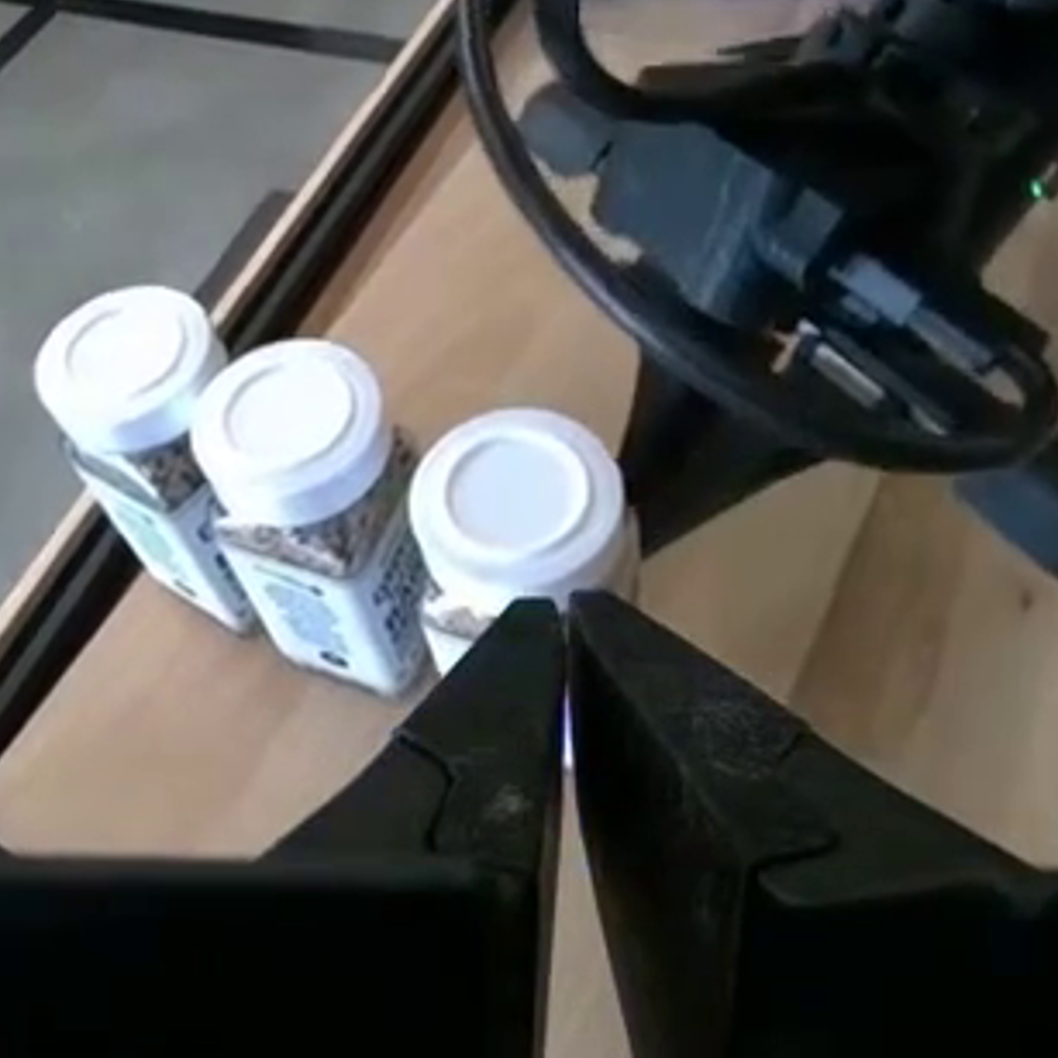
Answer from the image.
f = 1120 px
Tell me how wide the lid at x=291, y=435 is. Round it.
4 centimetres
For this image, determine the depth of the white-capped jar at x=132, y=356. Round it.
27 centimetres
